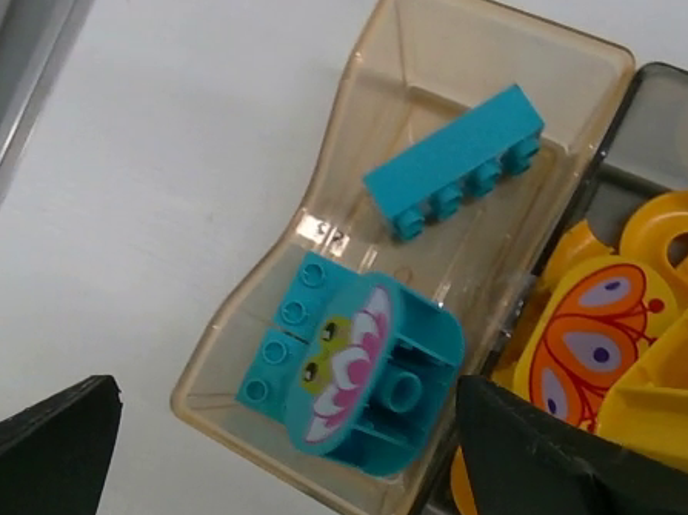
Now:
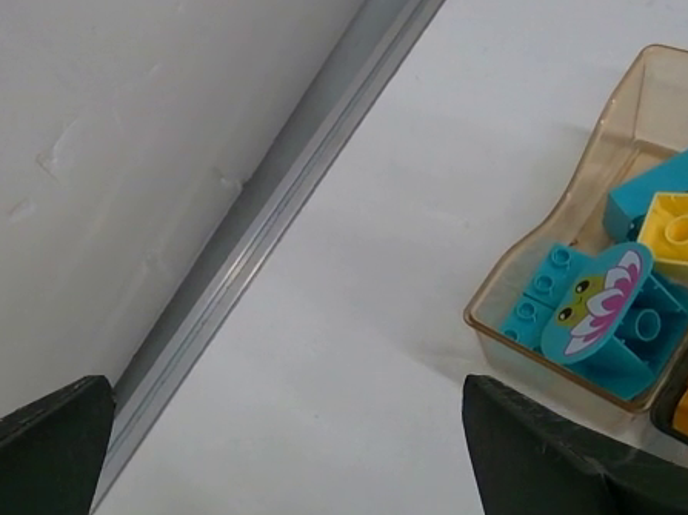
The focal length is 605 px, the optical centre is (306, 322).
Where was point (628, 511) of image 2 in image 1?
on the gripper
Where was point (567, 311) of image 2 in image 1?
[312, 367]
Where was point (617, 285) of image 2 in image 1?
[364, 342]
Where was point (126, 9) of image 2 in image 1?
out of view
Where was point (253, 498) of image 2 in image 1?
out of view
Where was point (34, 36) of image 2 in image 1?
out of view
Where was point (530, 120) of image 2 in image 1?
[279, 59]
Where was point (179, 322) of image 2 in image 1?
out of view
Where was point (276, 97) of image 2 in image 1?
out of view
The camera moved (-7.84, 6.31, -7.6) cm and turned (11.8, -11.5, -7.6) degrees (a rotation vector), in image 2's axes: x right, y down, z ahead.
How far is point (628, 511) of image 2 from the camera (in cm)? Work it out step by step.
In image 1: it moves with the camera, so can't triangulate
Estimated depth ≈ 7.3 cm
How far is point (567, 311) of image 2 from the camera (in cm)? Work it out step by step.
In image 1: (312, 367)
Lens distortion: small
Without the rotation = (312, 367) rotated by (-11.8, 11.5, 7.6) degrees = (423, 507)
Disparity in y = 507 − 311 = 196 px
Pixels from centre = 507 − 322 = 185 px
Depth = (focal length × move down − pixels from centre × move ahead) ÷ disparity = (605 × 6.31 − 185 × (-7.6)) ÷ 196 = (3817.55 − (-1406)) ÷ 196 = 5223.55 ÷ 196 = 26.7 cm
